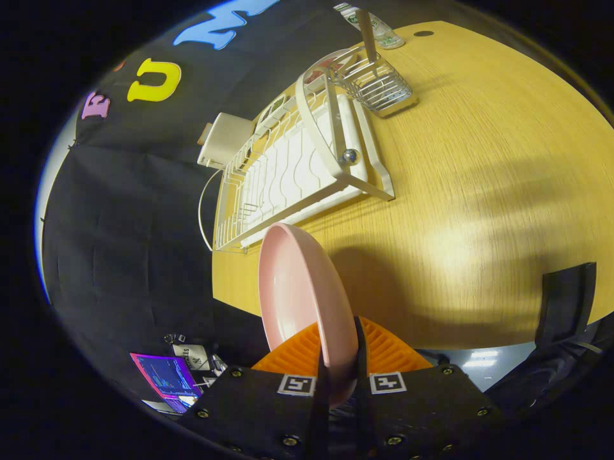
The photo places the white box at <223, 138> at a depth of 588 mm.
Measured from the camera, the closer of the wooden table at <490, 191> and the spot at <237, 262> is the wooden table at <490, 191>.
In camera coordinates, the spot at <387, 115> has a depth of 239 mm.
Judging by eye, the spot at <384, 386> is 53 mm from the camera.
The scene depth at the spot at <466, 212> is 150 mm.
Measured in 3D, the distance from the white box at <223, 138> to the spot at <481, 260> is 729 mm.
